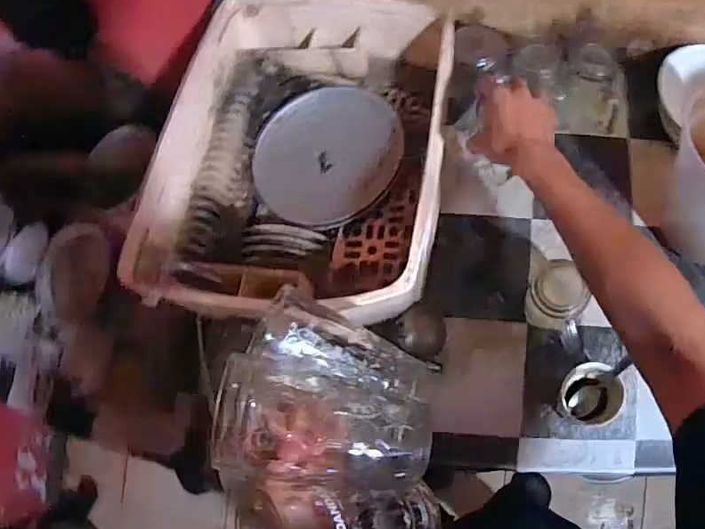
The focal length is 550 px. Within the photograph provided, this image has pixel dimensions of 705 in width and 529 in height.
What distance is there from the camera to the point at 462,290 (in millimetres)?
664

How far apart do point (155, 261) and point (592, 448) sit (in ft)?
1.803

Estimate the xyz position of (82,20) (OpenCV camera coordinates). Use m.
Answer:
(-0.499, -0.415, 0.823)

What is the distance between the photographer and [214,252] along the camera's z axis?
2.314 feet

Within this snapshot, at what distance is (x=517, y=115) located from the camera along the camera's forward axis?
511 millimetres

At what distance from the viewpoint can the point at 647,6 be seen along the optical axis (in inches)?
24.20

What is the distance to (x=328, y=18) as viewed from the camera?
74.1 cm

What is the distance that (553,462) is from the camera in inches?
22.68

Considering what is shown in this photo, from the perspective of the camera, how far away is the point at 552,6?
2.198 feet

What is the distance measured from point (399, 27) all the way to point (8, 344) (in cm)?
103.1

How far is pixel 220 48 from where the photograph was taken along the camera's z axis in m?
0.716

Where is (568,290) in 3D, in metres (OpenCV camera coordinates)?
(0.252, 0.033, 0.610)

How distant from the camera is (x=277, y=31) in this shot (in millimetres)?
772

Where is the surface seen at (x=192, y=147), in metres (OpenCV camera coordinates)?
(-0.213, -0.148, 0.688)
